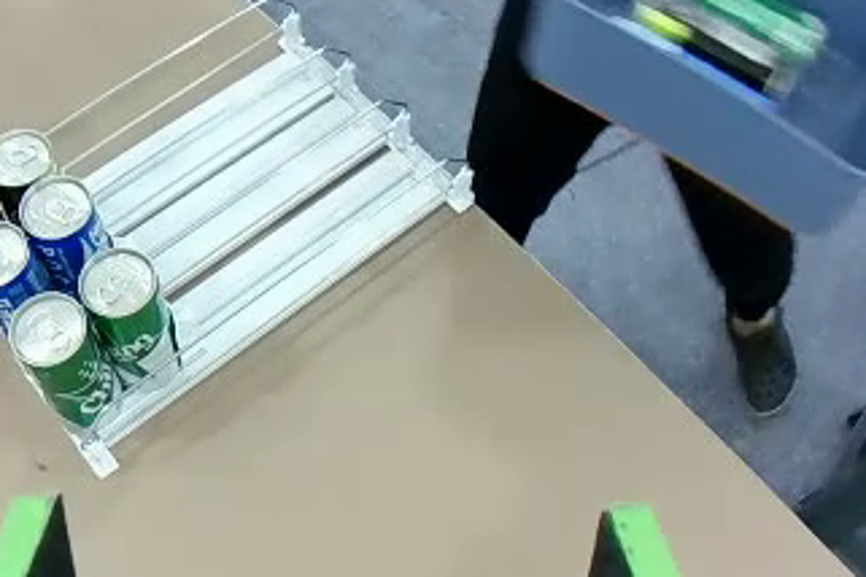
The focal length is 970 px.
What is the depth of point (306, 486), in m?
0.696
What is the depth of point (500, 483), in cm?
69.4
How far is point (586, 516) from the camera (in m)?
0.679
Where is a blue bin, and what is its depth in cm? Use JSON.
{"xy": [797, 157], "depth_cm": 58.3}
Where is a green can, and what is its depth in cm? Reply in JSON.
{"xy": [55, 346], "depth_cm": 59.8}
